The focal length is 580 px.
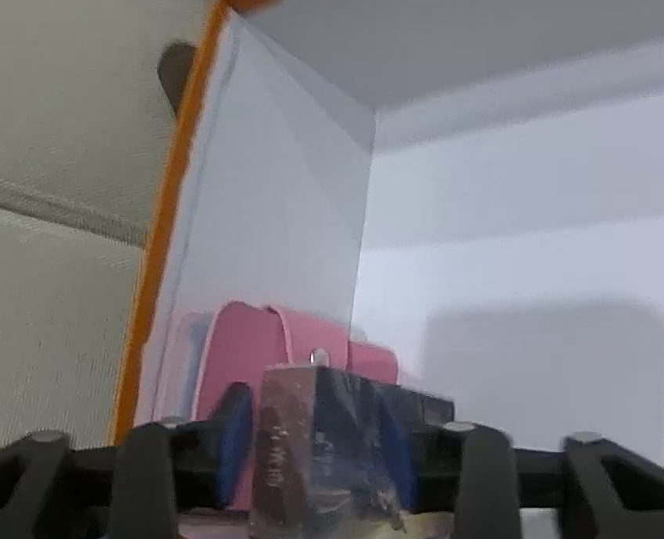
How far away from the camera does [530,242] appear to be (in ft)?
0.760

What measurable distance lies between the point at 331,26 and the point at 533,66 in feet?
0.297

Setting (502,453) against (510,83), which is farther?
(510,83)

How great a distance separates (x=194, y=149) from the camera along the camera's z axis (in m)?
0.229

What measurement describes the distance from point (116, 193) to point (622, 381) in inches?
12.80

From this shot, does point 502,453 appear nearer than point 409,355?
Yes

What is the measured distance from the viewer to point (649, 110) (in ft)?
0.678

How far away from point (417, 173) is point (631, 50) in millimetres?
119

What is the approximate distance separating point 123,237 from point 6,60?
0.523 feet

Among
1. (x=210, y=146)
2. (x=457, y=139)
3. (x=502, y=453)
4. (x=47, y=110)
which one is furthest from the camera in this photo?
(x=47, y=110)

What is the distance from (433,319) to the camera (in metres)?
0.254

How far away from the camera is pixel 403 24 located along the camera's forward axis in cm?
22.2

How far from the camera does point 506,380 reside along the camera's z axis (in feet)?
0.730

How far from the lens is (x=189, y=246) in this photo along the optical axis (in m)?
0.221

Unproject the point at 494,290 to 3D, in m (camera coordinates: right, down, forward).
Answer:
(0.068, 0.009, 0.238)

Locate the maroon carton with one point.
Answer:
[283, 454]

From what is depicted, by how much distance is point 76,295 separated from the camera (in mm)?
350

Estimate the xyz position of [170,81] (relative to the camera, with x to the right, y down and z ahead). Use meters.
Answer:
(-0.113, -0.132, 0.388)
